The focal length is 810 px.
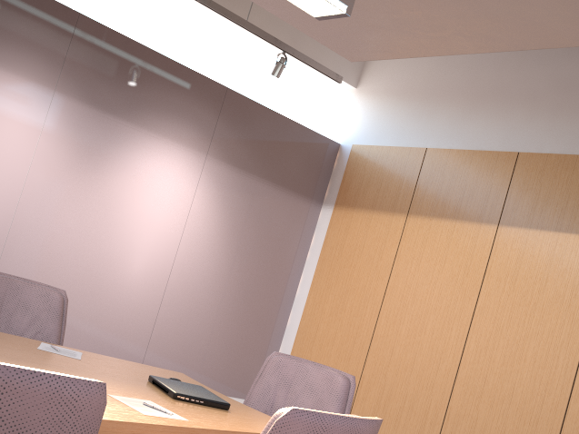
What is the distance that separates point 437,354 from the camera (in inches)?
274

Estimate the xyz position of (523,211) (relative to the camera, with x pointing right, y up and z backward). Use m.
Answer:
(1.98, 0.05, -6.75)

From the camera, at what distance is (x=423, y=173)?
25.4 feet

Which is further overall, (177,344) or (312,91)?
(312,91)

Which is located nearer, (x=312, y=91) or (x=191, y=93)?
(x=191, y=93)

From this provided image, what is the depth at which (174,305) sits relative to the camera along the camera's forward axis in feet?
25.4

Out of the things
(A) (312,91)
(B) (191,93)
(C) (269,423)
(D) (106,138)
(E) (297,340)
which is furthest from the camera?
(A) (312,91)

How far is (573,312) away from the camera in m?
6.10

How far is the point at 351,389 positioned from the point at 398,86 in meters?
5.10

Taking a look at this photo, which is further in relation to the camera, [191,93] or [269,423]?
[191,93]

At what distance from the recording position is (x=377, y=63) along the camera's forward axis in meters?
8.76

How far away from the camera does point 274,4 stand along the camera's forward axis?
18.0ft

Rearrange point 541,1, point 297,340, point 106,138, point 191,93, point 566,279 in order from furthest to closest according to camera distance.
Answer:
1. point 297,340
2. point 191,93
3. point 106,138
4. point 566,279
5. point 541,1

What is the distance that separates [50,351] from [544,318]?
14.1 ft

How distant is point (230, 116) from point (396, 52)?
8.64 ft

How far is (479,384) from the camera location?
21.5 feet

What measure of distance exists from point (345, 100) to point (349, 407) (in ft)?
18.4

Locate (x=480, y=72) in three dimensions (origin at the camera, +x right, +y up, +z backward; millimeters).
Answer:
(1804, 1368, -7600)

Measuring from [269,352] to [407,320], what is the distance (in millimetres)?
1805

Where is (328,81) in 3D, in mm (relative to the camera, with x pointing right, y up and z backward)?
(435, 1491, -8952)

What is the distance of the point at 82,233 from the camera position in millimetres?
7113

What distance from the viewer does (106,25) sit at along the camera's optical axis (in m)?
7.43

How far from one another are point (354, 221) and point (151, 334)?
2332mm
